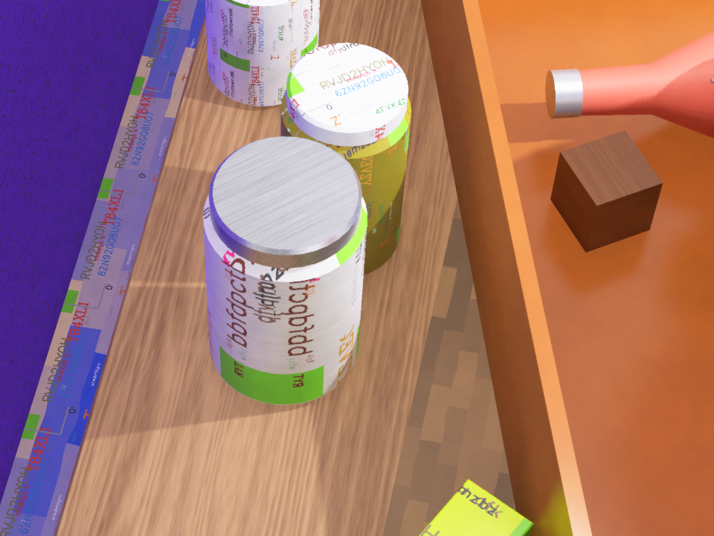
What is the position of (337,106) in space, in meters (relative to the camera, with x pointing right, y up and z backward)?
(-0.011, 0.088, -0.948)

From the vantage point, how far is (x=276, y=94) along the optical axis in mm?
1113

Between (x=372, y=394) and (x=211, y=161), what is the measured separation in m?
0.198

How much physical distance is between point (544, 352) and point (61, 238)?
984 millimetres

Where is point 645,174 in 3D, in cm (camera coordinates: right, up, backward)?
(17.2, 5.6, -104.3)

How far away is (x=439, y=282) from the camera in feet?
3.439

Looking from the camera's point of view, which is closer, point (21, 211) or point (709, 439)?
point (709, 439)

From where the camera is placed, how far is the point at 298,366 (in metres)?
0.956

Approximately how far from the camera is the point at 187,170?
1.093 m

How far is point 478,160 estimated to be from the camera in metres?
1.004

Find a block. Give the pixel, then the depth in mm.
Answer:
(605, 190), 1034 mm

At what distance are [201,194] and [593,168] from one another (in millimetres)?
241

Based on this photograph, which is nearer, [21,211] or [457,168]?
[457,168]

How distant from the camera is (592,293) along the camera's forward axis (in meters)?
1.044

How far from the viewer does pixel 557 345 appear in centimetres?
102.1

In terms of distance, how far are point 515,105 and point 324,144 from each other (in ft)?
0.723

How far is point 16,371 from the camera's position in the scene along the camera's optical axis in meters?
1.670

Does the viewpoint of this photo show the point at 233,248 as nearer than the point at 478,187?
Yes
